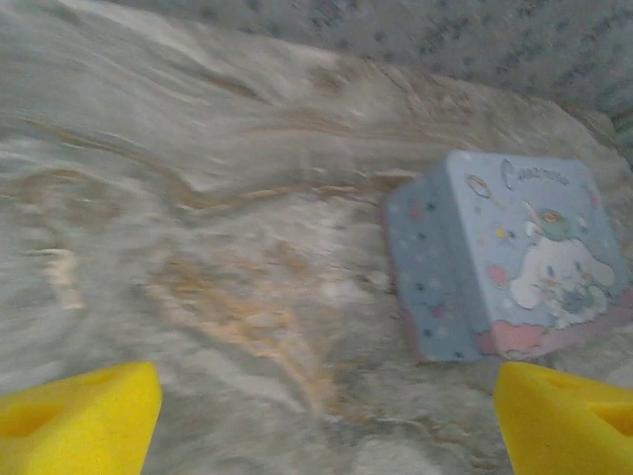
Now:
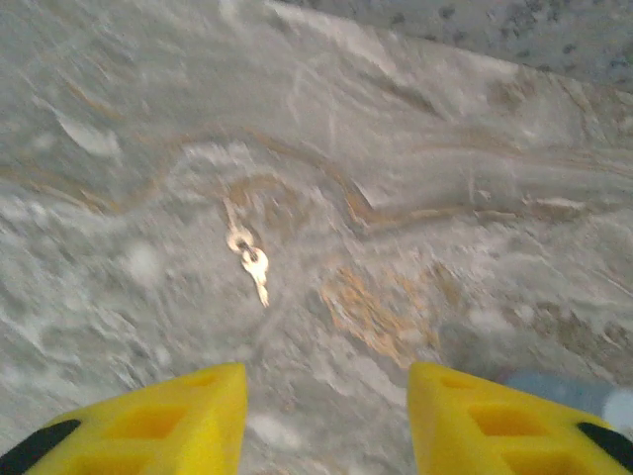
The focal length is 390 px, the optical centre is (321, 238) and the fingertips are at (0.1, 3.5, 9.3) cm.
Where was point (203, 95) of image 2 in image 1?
out of view
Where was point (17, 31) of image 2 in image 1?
out of view
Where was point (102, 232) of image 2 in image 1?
out of view
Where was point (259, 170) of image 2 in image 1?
[55, 165]
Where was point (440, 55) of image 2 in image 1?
[256, 45]
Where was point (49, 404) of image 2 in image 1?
out of view
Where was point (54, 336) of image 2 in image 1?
out of view
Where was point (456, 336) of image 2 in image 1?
[312, 313]
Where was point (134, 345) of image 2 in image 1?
out of view
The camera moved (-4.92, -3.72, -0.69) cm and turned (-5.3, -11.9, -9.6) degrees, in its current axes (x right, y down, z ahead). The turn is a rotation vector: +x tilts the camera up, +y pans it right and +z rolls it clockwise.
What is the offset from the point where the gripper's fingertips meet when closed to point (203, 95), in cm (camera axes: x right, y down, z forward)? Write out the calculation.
Match in image 1: out of view, so can't triangulate
Estimated depth ≈ 21.7 cm
Right of the camera = (x − centre x) × depth / focal length = (203 − 321) × 21.7 / 390 = -6.6 cm
Down from the camera = (y − centre y) × depth / focal length = (95 − 238) × 21.7 / 390 = -8.0 cm
Offset = (right, down, depth) − fingertips = (-6.6, -8.0, 21.7) − (0.1, 3.5, 9.3) = (-6.7, -11.5, 12.4) cm
Between the fingers? no
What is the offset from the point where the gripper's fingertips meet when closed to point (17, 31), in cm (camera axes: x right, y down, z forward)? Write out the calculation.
Match in image 1: out of view, so can't triangulate
Estimated depth ≈ 19.1 cm
Right of the camera ≈ -15.1 cm
Down from the camera ≈ -10.3 cm
Offset = (right, down, depth) − fingertips = (-15.1, -10.3, 19.1) − (0.1, 3.5, 9.3) = (-15.2, -13.8, 9.8) cm
Between the fingers? no
